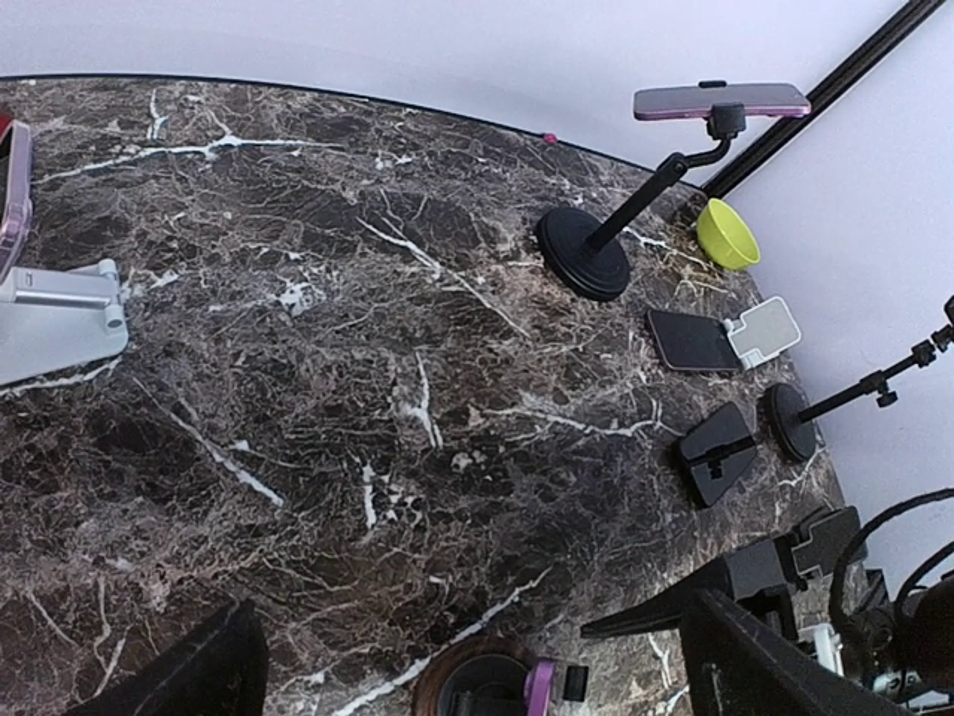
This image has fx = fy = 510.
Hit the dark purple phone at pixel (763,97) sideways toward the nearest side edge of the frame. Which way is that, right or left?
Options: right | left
right

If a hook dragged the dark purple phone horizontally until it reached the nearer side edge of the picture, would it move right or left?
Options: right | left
right

